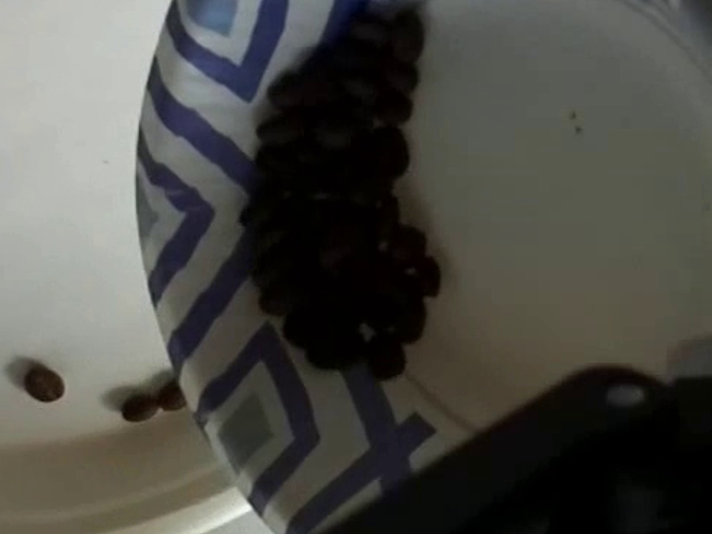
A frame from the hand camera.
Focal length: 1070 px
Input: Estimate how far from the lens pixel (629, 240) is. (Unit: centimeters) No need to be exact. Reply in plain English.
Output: Maybe 18 cm.
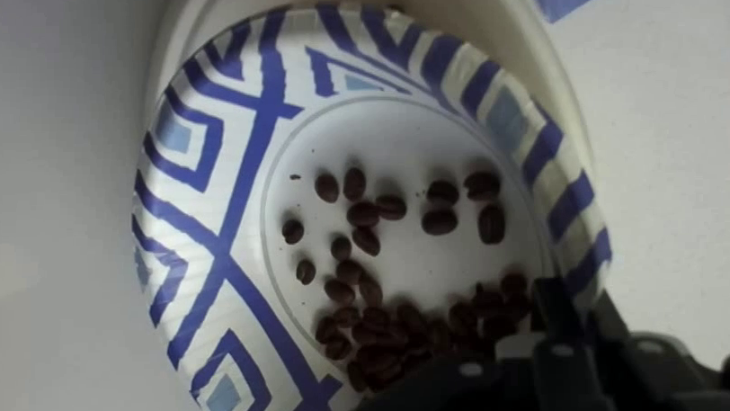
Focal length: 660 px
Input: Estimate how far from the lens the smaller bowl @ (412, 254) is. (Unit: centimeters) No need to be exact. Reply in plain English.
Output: Maybe 21 cm.
